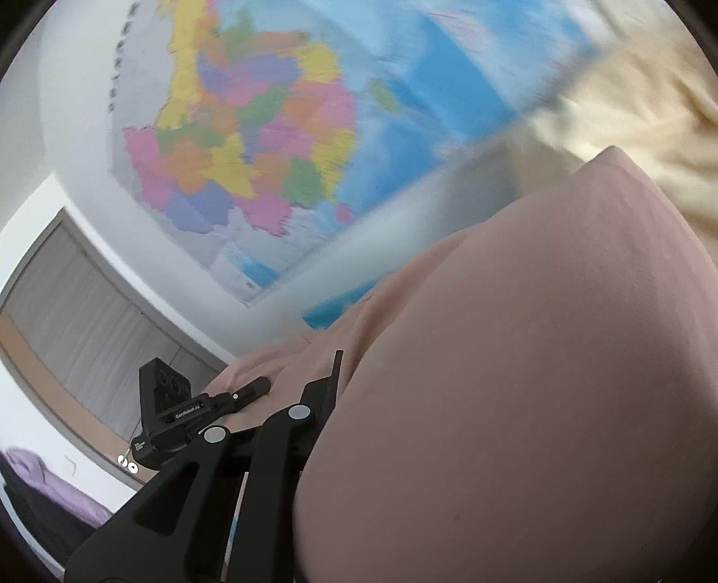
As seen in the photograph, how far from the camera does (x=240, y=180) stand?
0.404 m

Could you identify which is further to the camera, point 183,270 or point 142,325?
point 142,325

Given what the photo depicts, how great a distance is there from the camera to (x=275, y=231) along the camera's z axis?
0.474 meters

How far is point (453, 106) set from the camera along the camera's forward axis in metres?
0.225

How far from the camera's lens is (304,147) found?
1.062 feet

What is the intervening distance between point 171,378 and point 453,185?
39.1 cm

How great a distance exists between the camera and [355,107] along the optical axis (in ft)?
0.859

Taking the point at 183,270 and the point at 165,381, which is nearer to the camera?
the point at 165,381

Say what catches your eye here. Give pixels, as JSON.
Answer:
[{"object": "cream cloth", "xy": [628, 111]}, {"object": "lilac cloth", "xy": [50, 484]}]

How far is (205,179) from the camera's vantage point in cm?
42.4

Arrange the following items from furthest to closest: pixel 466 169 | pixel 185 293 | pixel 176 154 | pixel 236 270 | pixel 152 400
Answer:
pixel 185 293, pixel 236 270, pixel 176 154, pixel 466 169, pixel 152 400

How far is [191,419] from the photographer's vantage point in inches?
7.18

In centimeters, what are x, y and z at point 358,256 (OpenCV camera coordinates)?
(0.0, -5.8, 45.4)

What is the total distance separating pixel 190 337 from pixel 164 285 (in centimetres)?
34.3

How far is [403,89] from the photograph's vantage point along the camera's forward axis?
0.228 m

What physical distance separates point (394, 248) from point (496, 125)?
0.235 meters

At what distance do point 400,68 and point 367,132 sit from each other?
8.9 centimetres

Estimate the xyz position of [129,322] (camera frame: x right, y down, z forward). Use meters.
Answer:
(-1.099, 0.146, 1.008)
